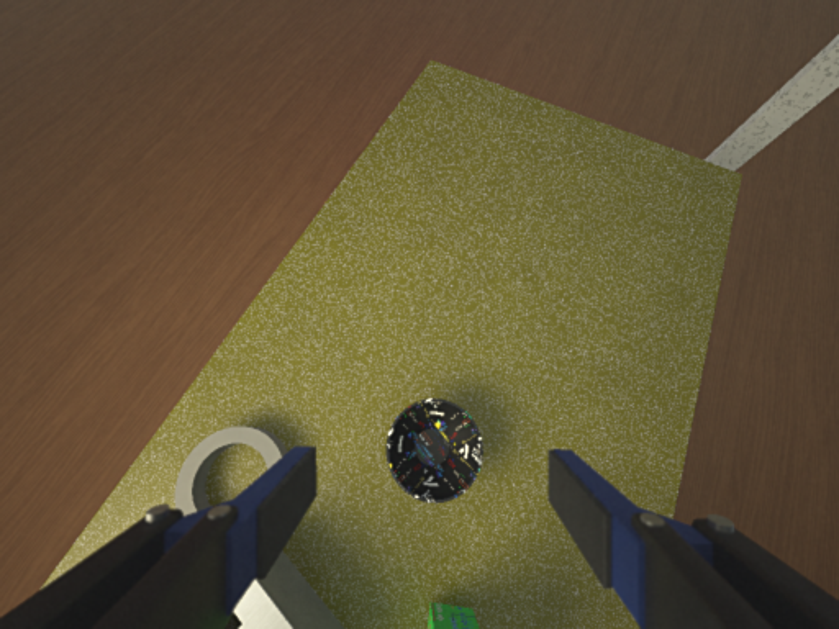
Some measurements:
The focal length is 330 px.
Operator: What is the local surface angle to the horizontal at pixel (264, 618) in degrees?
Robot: 0
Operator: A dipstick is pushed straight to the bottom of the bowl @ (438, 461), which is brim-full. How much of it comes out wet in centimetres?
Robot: 4.0
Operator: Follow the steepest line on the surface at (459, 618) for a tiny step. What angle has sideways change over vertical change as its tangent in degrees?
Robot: 0
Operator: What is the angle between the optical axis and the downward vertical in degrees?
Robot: 20
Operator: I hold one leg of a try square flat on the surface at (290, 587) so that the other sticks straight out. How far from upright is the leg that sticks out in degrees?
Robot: 90
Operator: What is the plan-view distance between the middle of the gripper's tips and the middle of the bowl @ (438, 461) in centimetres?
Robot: 1.8
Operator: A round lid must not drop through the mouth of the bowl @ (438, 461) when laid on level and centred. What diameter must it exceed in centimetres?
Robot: 9.5
